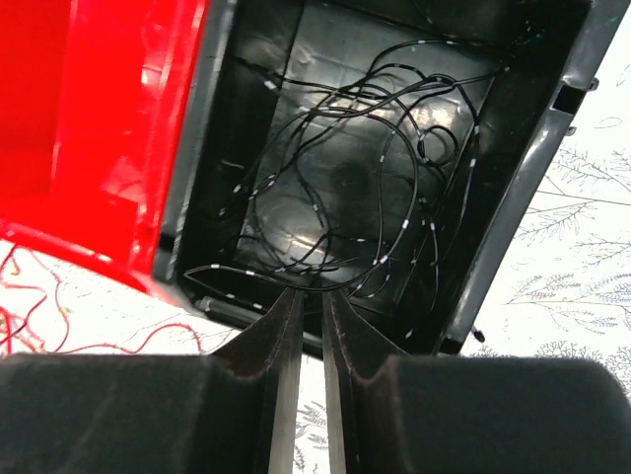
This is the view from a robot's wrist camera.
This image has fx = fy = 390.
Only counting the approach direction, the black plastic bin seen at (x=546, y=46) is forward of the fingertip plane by 0.052 m.
